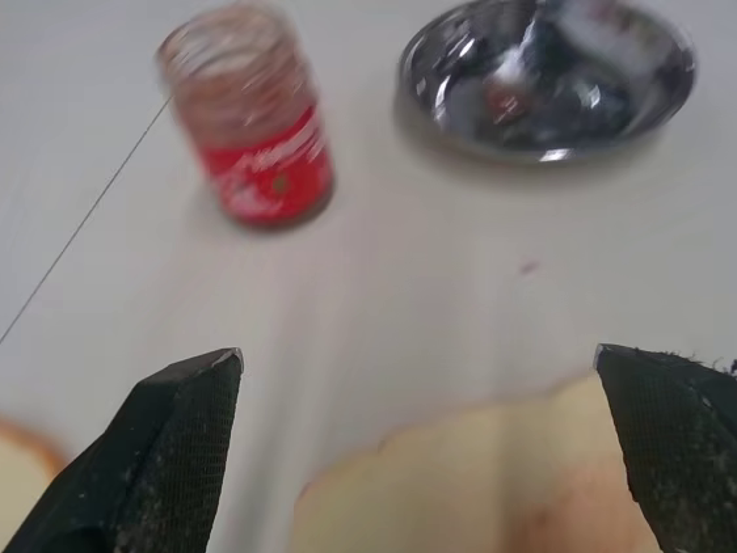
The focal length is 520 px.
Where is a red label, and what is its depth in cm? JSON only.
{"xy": [268, 182], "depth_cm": 21.0}
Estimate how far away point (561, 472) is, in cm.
15.7
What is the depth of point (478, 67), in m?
0.277
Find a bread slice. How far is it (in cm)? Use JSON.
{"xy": [492, 516], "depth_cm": 15.2}
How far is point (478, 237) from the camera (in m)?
0.226
